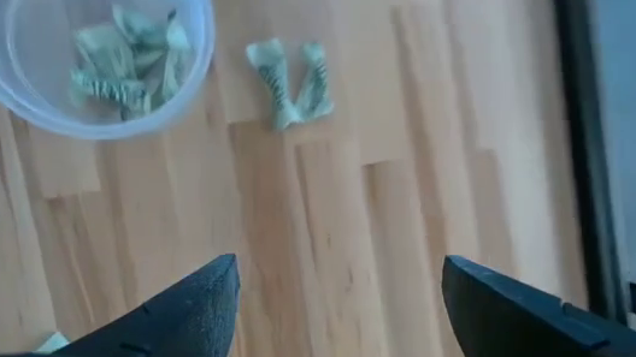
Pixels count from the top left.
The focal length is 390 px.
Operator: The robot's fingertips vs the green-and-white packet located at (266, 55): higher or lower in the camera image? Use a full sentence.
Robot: The robot's fingertips are lower in the camera image.
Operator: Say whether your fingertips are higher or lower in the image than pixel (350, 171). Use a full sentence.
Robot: The fingertips are lower in the image.
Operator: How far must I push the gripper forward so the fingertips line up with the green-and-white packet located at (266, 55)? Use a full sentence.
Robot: Looking down the gripper's axis, the fingertips are behind the green-and-white packet located at (266, 55) by 19.0 cm.
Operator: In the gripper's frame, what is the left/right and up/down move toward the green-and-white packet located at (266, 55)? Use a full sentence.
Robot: The end effector points straight at the green-and-white packet located at (266, 55) after shifting 4.1 cm to the left and 5.7 cm up.
